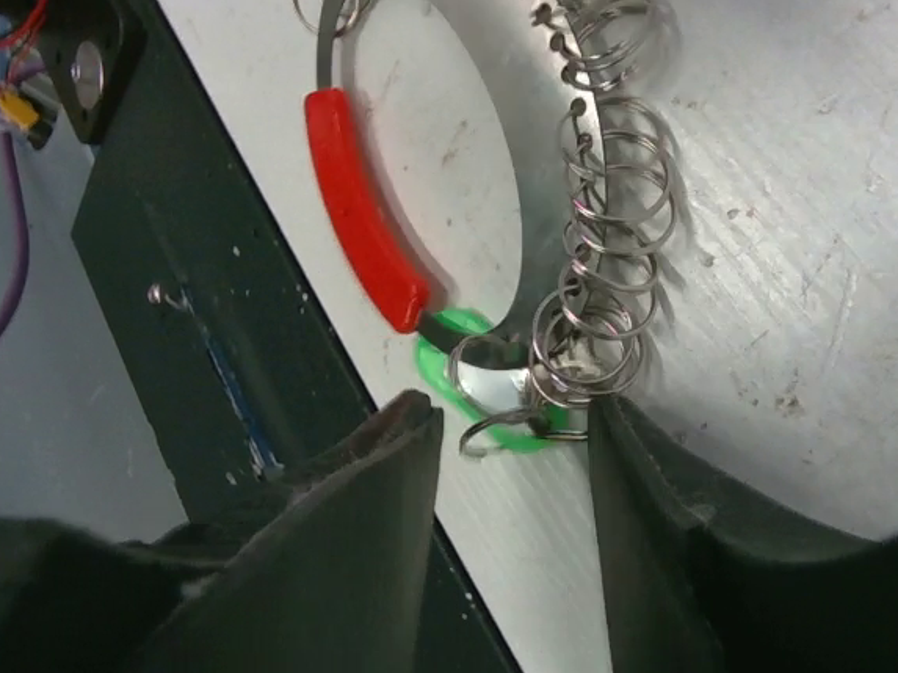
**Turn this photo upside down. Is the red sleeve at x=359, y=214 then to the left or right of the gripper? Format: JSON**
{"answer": "right"}

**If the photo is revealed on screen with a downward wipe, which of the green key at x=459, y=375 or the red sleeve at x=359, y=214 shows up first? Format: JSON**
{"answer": "the red sleeve"}

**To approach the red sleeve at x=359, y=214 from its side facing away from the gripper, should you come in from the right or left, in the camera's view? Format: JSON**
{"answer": "left"}

